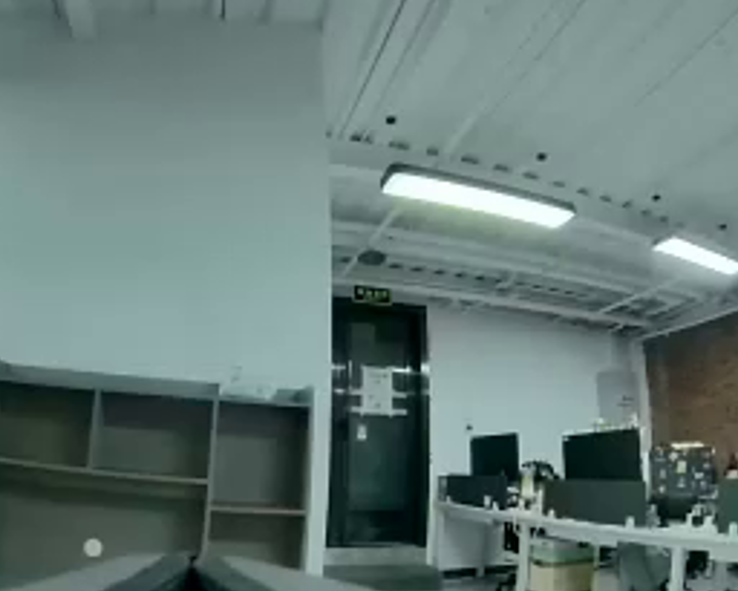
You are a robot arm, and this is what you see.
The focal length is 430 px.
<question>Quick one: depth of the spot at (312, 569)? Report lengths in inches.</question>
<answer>Maybe 42.4 in.</answer>
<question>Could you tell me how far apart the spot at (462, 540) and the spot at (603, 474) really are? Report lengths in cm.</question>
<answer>Estimated: 187.8 cm.</answer>
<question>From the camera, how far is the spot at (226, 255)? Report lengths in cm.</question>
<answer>I'd say 129.7 cm.</answer>
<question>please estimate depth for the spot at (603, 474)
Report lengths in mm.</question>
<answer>Close to 2589 mm.</answer>
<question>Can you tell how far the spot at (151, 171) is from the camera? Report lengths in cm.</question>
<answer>About 129.6 cm.</answer>
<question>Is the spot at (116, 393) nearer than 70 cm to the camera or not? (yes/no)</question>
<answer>No</answer>
